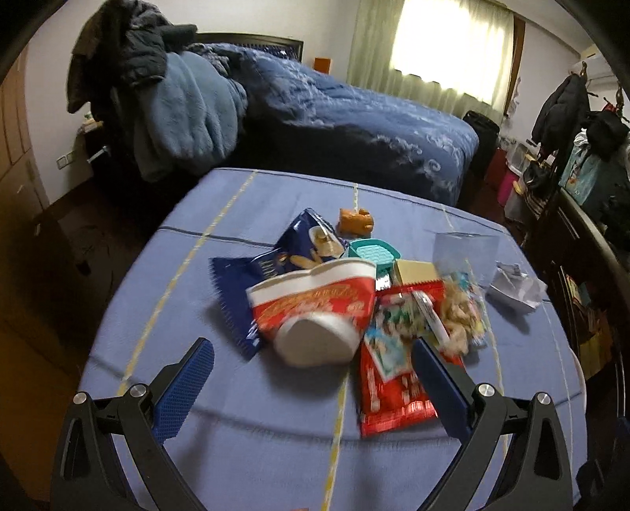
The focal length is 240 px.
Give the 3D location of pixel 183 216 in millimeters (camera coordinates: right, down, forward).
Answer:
(-157, -66, 263)

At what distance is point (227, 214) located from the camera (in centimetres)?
27.6

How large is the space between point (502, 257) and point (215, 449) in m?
0.44

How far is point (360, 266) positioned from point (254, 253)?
11.1 cm

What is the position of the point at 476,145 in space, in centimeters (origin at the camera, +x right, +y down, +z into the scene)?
(80.5, -60.5, 84.6)

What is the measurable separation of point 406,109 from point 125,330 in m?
1.41

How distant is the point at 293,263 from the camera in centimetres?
19.7

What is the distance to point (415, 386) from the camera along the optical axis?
141 mm

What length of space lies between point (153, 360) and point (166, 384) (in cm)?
10.3

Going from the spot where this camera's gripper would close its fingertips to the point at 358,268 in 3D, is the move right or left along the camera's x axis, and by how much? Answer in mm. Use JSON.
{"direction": "right", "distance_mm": 35}

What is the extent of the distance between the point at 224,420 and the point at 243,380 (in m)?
0.03

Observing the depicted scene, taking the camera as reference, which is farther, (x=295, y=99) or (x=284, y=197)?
(x=295, y=99)

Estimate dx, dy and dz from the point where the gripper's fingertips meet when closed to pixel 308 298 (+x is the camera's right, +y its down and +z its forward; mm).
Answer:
(-1, -15, 37)

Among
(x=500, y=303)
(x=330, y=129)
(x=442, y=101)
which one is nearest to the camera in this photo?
(x=500, y=303)

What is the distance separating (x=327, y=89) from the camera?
2.291ft

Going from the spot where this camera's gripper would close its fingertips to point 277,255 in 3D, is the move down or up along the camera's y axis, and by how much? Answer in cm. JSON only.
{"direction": "up", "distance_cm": 4.7}

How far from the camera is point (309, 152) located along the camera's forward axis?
1.960 ft

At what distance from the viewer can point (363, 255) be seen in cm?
22.8

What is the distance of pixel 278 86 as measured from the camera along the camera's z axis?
0.56m

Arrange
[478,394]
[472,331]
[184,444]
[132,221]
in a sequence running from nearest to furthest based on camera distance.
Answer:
1. [478,394]
2. [184,444]
3. [472,331]
4. [132,221]

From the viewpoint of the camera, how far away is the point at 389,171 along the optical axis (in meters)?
0.51

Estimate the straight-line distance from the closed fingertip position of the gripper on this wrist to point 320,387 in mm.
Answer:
53

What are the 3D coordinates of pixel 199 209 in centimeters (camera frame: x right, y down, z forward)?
(-14.1, -7.7, 27.7)

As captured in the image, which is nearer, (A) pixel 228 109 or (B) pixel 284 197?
(B) pixel 284 197

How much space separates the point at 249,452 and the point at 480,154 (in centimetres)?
298.0

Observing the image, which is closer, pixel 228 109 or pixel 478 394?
pixel 478 394

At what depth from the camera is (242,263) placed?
192 millimetres
